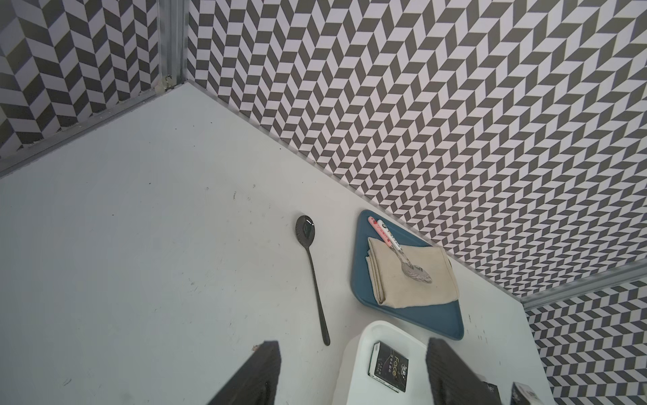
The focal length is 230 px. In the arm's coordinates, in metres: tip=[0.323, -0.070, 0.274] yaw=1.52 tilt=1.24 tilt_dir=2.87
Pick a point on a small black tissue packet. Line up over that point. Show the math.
Small black tissue packet: at (389, 365)
Spot straight below the gripper: (217, 390)
Gap right in the picture ≈ 0.245 m
Gap up in the picture ≈ 0.040 m
Picture right, in the arm's axes = (cos(yaw), sin(yaw)) = (cos(1.52), sin(1.52)) = (0.051, 0.999)
Picture up, in the arm's axes = (-sin(yaw), cos(yaw)) = (-0.999, 0.051)
Move = gap right × picture right + gap up × picture up = 0.245 × (0.051, 0.999) + 0.040 × (-0.999, 0.051) = (-0.027, 0.247) m
Target = tip + move = (0.323, -0.070) + (-0.027, 0.247) = (0.296, 0.177) m
Length of the move = √((-0.027)² + 0.247²) = 0.248 m
Lined up to begin with (within 0.02 m)? 0.248 ≥ 0.02, so no
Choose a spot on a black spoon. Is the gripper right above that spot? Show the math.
Black spoon: at (304, 228)
Spot straight below the gripper: (217, 390)
Gap right in the picture ≈ 0.077 m
Gap up in the picture ≈ 0.235 m
Picture right, in the arm's axes = (cos(yaw), sin(yaw)) = (cos(1.52), sin(1.52)) = (0.051, 0.999)
Picture up, in the arm's axes = (-sin(yaw), cos(yaw)) = (-0.999, 0.051)
Move = gap right × picture right + gap up × picture up = 0.077 × (0.051, 0.999) + 0.235 × (-0.999, 0.051) = (-0.231, 0.089) m
Target = tip + move = (0.323, -0.070) + (-0.231, 0.089) = (0.092, 0.019) m
Length of the move = √((-0.231)² + 0.089²) = 0.248 m
Lined up (within 0.02 m)? 0.248 ≥ 0.02, so no
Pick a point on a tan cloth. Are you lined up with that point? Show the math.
Tan cloth: at (398, 291)
Spot straight below the gripper: (217, 390)
Gap right in the picture ≈ 0.293 m
Gap up in the picture ≈ 0.164 m
Picture right, in the arm's axes = (cos(yaw), sin(yaw)) = (cos(1.52), sin(1.52)) = (0.051, 0.999)
Picture up, in the arm's axes = (-sin(yaw), cos(yaw)) = (-0.999, 0.051)
Move = gap right × picture right + gap up × picture up = 0.293 × (0.051, 0.999) + 0.164 × (-0.999, 0.051) = (-0.149, 0.301) m
Target = tip + move = (0.323, -0.070) + (-0.149, 0.301) = (0.174, 0.231) m
Length of the move = √((-0.149)² + 0.301²) = 0.336 m
Lined up (within 0.02 m)? 0.336 ≥ 0.02, so no
